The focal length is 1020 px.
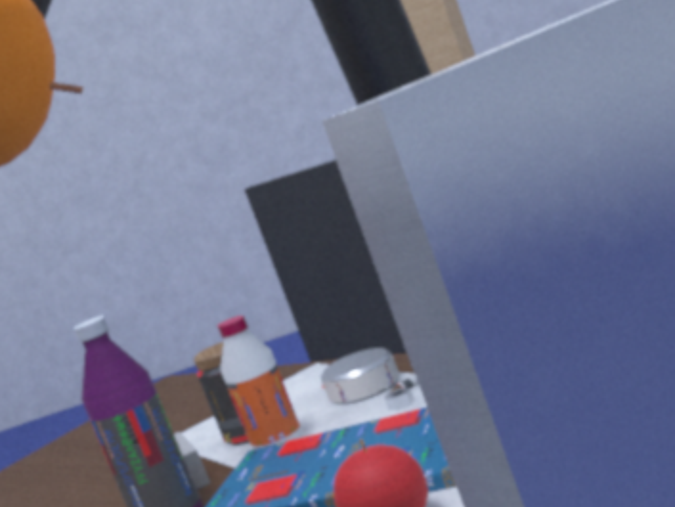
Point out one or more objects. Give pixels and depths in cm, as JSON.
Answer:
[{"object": "bottle", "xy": [257, 387], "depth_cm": 104.4}, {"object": "can", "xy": [360, 375], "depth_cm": 113.1}]

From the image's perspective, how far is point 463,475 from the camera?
0.279m

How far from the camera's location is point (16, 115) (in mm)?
302

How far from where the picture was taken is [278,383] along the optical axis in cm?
105.8

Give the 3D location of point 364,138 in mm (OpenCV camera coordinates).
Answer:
(6, -29, 260)

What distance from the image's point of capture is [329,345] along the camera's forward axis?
181.8 centimetres

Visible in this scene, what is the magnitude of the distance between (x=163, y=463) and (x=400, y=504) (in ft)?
0.893

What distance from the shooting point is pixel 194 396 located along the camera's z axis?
1.430 m

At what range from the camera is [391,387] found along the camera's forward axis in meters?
1.151

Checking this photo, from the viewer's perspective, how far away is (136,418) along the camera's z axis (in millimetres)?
921

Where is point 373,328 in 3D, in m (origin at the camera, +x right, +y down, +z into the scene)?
(0.059, 0.126, 1.732)

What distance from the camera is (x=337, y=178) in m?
1.666
